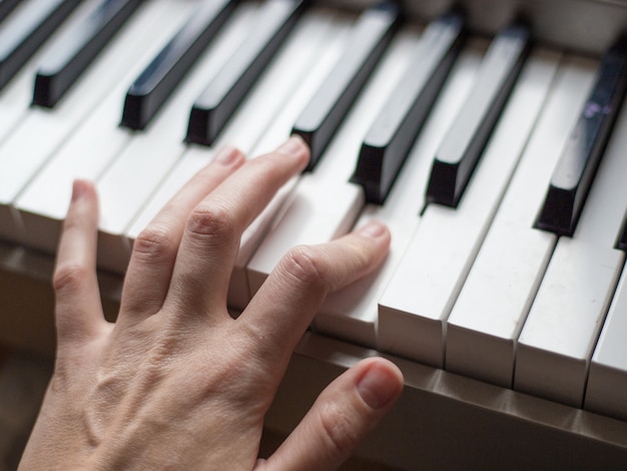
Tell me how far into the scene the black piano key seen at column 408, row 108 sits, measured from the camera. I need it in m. Close to 0.518 m.
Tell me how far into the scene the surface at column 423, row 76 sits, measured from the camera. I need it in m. Close to 0.532 m.
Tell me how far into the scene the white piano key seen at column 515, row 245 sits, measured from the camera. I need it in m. Close to 0.478 m.
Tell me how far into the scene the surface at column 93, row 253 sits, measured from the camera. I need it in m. Close to 0.502 m.
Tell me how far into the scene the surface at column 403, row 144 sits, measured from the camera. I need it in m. Close to 0.518 m.
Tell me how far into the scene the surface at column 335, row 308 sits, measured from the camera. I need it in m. Close to 0.473 m.
